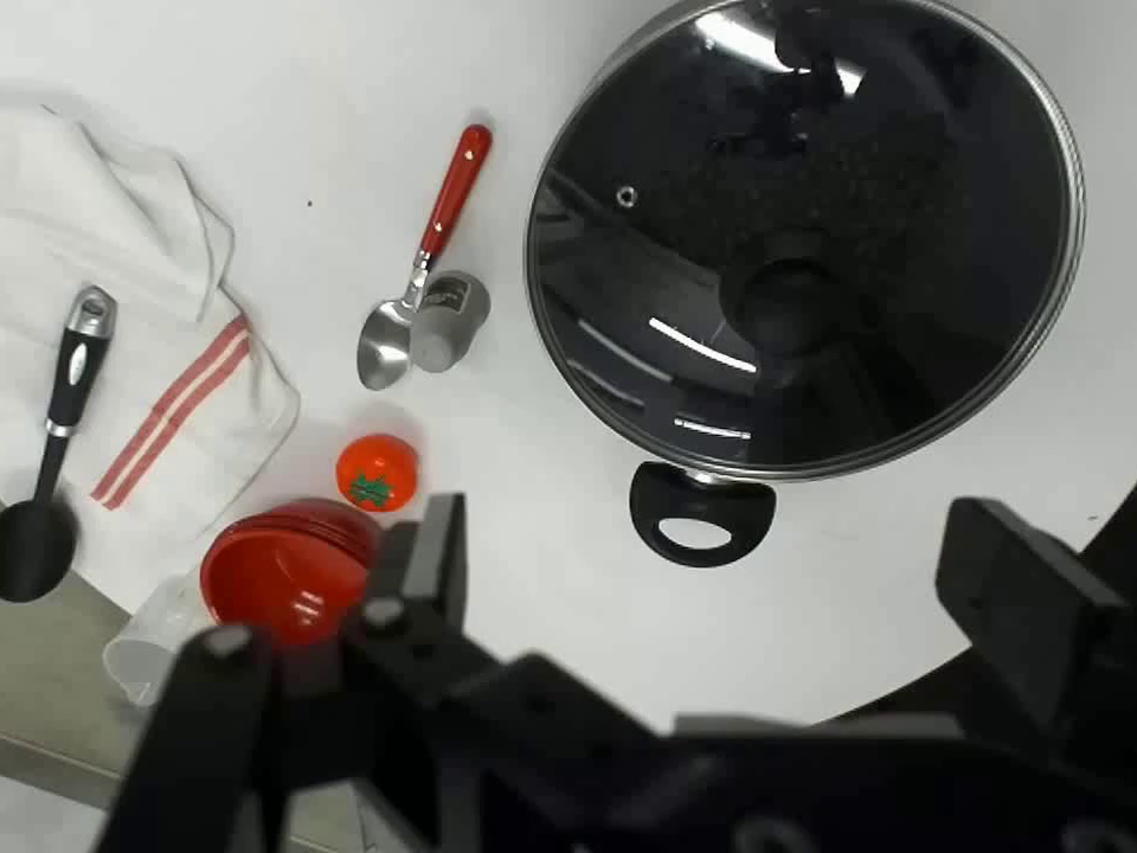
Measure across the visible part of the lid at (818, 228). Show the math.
Real span ≈ 24.9 cm
Edge pixels: (525, 278), (1082, 184)
Apparent span = √((1082 − 525)² + (278 − 184)²) = 565 px
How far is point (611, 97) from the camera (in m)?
0.41
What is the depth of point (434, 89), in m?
0.50
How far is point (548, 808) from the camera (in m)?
0.08
